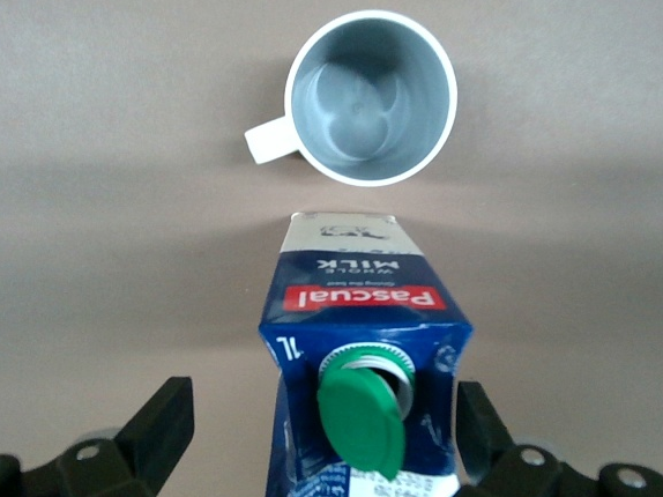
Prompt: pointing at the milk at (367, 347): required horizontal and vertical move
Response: Shift it 15 millimeters to the right and 29 millimeters up.

